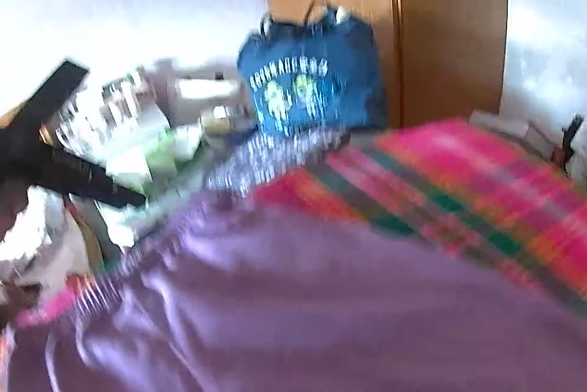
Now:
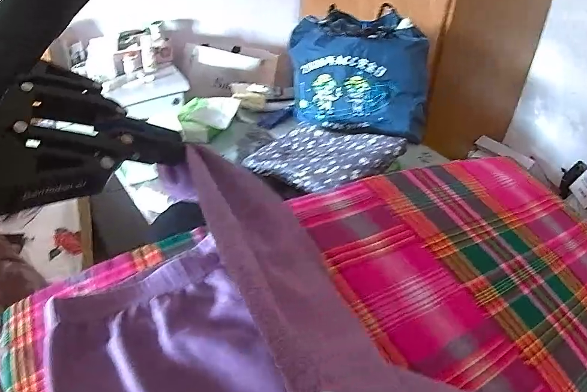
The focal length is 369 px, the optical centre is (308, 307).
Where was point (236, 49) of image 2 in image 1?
[218, 76]
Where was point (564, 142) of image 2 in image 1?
[557, 99]
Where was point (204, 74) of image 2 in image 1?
[190, 108]
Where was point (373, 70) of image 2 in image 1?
[315, 66]
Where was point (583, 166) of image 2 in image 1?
[579, 120]
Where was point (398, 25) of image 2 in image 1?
[334, 17]
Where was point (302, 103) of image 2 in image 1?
[260, 117]
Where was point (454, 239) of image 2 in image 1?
[367, 214]
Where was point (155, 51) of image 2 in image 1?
[138, 96]
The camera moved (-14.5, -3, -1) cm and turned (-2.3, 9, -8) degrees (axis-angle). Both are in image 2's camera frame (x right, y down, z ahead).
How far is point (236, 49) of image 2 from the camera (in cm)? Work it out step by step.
Same point in image 1: (218, 76)
Lens distortion: too large to triangulate
Depth by eye ≈ 127.3 cm
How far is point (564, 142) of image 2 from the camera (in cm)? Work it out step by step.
Same point in image 1: (557, 99)
Lens distortion: too large to triangulate
Depth by eye ≈ 106.5 cm
